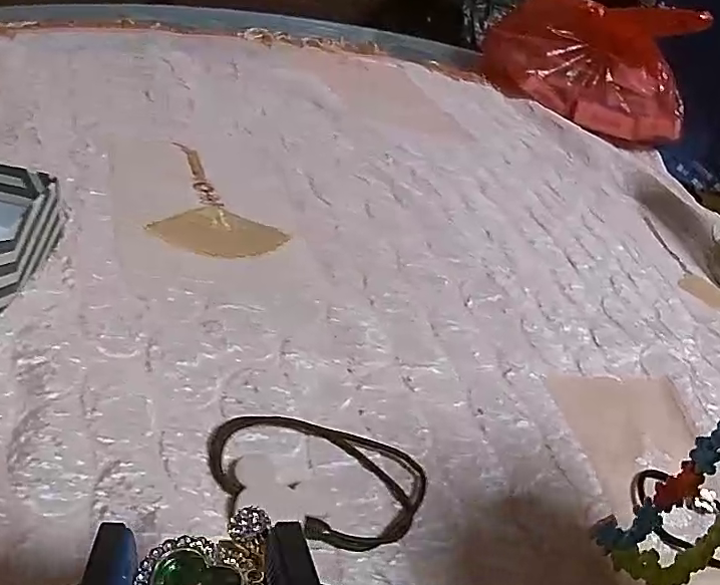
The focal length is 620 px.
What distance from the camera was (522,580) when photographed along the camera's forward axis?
211 mm

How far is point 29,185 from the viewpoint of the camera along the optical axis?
0.251 metres

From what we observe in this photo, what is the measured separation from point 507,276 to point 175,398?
21.3cm

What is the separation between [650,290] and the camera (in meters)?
0.414

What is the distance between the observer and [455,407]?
0.878 ft

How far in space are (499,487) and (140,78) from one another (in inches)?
14.81

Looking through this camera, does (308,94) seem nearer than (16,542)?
No

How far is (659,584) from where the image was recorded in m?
0.188

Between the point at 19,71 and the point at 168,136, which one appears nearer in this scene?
the point at 168,136

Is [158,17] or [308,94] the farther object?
[158,17]

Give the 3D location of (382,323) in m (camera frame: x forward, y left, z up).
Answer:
(0.294, -0.011, -0.014)

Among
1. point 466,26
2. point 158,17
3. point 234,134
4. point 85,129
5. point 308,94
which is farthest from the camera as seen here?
point 466,26

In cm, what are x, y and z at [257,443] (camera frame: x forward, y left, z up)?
(22.1, 3.7, -5.6)

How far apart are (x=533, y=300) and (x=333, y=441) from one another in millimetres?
172

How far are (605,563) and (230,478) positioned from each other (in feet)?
0.529

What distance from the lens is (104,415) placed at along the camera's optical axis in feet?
0.683

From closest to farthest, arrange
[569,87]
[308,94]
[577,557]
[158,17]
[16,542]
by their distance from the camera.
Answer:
[16,542] → [577,557] → [308,94] → [158,17] → [569,87]

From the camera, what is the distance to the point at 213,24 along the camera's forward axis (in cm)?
56.7

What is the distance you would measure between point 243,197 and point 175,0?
2.217 ft

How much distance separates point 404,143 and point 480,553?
31.3 centimetres

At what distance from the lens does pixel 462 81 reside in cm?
60.7

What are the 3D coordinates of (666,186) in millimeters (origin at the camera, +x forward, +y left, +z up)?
(589, -327, 119)

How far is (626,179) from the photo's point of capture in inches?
21.48
